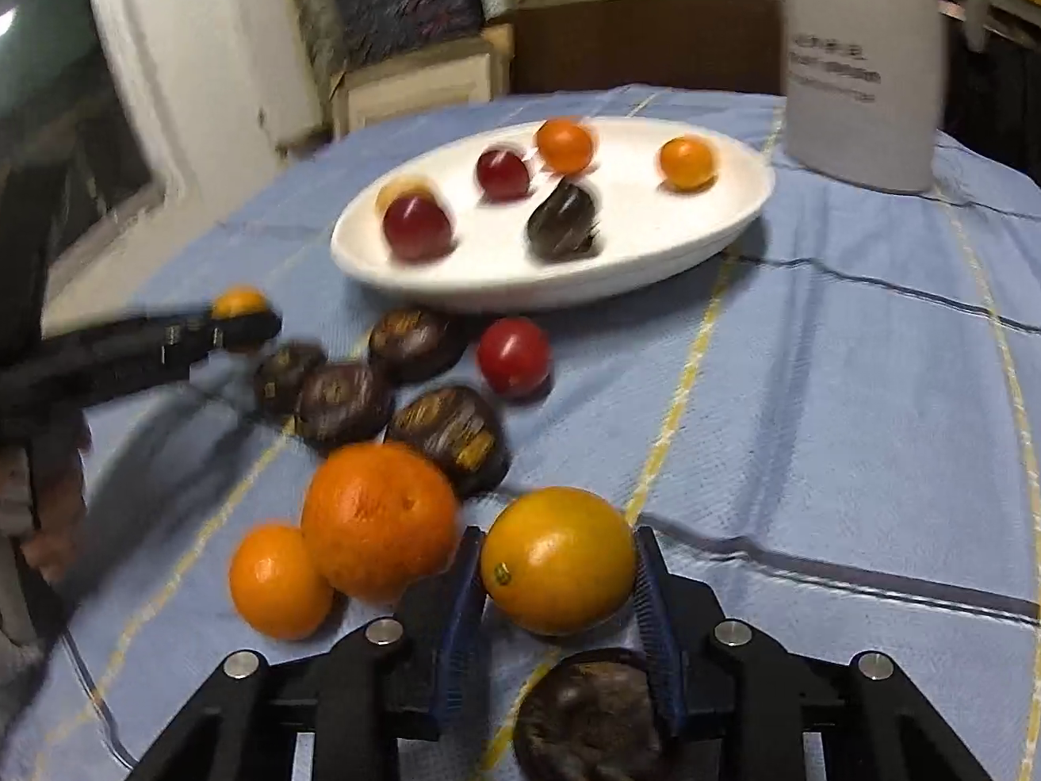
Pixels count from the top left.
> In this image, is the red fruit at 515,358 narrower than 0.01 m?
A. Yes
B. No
B
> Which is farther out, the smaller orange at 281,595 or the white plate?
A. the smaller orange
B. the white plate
B
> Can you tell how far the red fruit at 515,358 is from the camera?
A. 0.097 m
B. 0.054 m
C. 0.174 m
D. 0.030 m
C
